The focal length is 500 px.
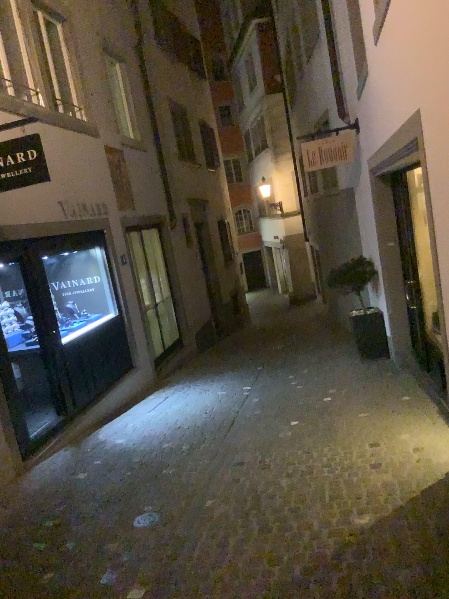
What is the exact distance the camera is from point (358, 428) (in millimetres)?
4305

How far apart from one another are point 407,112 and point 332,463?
8.12 ft

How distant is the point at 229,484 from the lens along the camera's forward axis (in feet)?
12.1

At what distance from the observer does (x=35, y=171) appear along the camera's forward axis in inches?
162

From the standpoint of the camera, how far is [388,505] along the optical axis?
294 cm

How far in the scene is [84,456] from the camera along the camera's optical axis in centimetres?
469

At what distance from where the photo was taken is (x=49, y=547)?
3.09 m

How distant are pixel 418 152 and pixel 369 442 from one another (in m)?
2.25

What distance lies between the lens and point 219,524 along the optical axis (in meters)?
3.11

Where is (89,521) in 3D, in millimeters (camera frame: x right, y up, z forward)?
(-912, -1550, 3375)

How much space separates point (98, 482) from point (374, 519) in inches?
88.3

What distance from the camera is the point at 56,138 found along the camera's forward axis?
4367 mm

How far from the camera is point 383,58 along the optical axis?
3.52 m

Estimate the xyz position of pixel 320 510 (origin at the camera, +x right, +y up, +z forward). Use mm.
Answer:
(593, -1326, 3043)

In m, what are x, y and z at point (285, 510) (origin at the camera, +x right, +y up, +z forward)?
(0.39, -1.37, 3.13)
